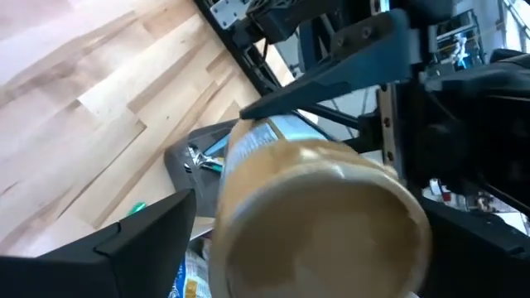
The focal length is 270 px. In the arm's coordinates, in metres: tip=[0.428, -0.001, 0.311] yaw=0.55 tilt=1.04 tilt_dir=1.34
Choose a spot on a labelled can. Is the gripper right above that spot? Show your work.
Labelled can: at (323, 228)
Where the gripper would land: (62, 225)
Error right in the image ≈ -0.024 m (as if seen from straight overhead; perspective puts the point's pixel right of the landing spot)
Error up in the image ≈ -0.014 m
Image right, in the arm's axes = (cos(yaw), sin(yaw)) = (cos(0.55), sin(0.55)) = (0.853, 0.523)
Image up, in the arm's axes = (-sin(yaw), cos(yaw)) = (-0.523, 0.853)
Move = error right × image right + error up × image up = -0.024 × (0.853, 0.523) + (-0.014) × (-0.523, 0.853) = (-0.013, -0.024) m
New position = tip + move = (0.428, -0.001) + (-0.013, -0.024) = (0.415, -0.025) m
Distance to move = √((-0.013)² + (-0.024)²) = 0.027 m
Lined up (within 0.02 m)? 0.027 ≥ 0.02, so no
